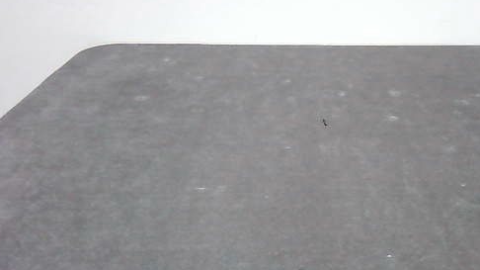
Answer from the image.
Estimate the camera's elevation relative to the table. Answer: 8.2 in
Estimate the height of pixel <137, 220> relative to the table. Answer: 0.0 in
